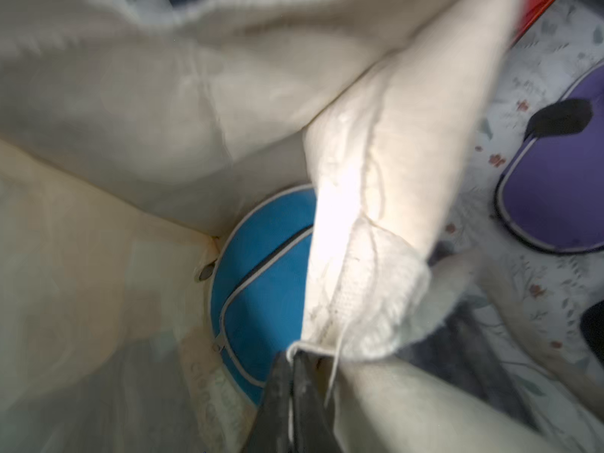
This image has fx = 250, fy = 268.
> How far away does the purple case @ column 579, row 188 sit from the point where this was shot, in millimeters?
271 mm
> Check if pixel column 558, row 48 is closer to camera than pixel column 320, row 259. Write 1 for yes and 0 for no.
0
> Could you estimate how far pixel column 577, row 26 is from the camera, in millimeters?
346 mm
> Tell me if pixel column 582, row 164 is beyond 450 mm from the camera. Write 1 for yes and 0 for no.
0
